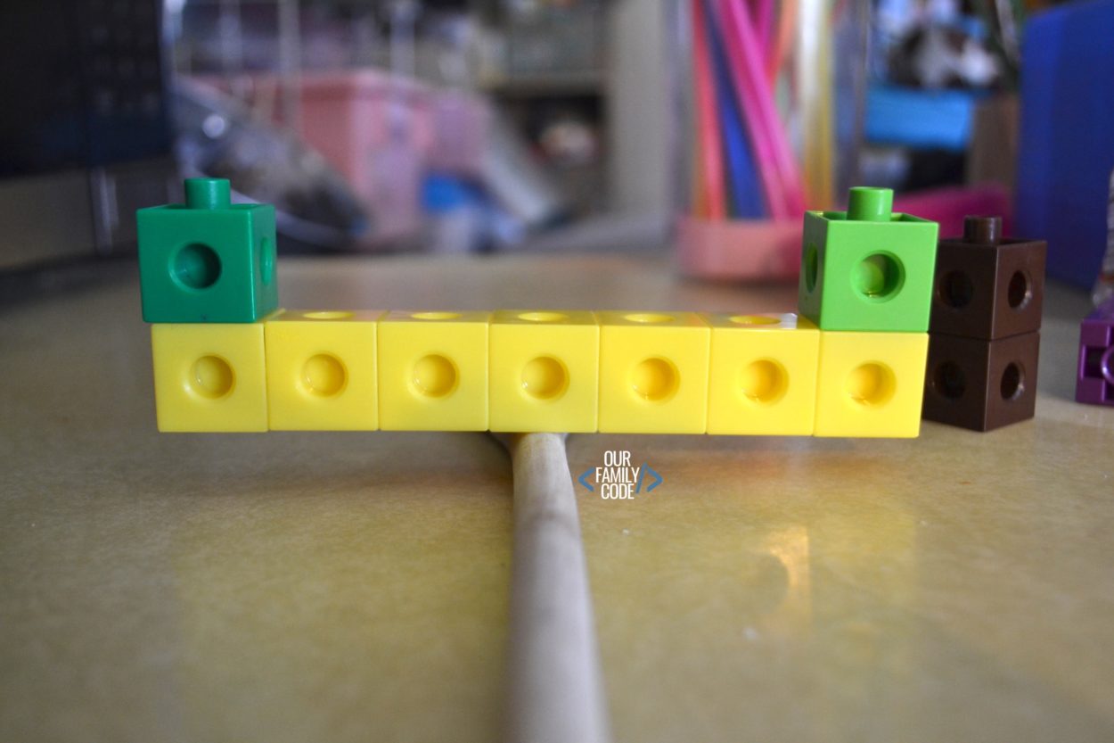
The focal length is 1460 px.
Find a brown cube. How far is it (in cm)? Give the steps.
Pixel: (987, 284)
Edge pixels: (953, 334), (1017, 240)
Apparent span = √((1017 - 953)² + (334 - 240)²) = 114 px
Real span ≈ 2.2 cm
Depth = focal length × real span / apparent span = 1460 × 2.2 / 114 = 28.2 cm
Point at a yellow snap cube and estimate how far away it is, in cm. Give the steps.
Pixel: (544, 370)
Edge pixels: (543, 430), (544, 311)
Apparent span = √((544 - 543)² + (430 - 311)²) = 119 px
Real span ≈ 2.1 cm
Depth = focal length × real span / apparent span = 1460 × 2.1 / 119 = 25.8 cm
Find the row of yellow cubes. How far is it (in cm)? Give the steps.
Pixel: (542, 372)
Edge pixels: (157, 372), (921, 377)
Apparent span = √((921 - 157)² + (377 - 372)²) = 764 px
Real span ≈ 13.5 cm
Depth = focal length × real span / apparent span = 1460 × 13.5 / 764 = 25.8 cm
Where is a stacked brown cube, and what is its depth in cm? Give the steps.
Pixel: (984, 328)
Edge pixels: (975, 428), (995, 217)
Apparent span = √((995 - 975)² + (428 - 217)²) = 212 px
Real span ≈ 4.2 cm
Depth = focal length × real span / apparent span = 1460 × 4.2 / 212 = 28.9 cm
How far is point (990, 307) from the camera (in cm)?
27.8
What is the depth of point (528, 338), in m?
0.256
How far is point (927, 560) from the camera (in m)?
0.226
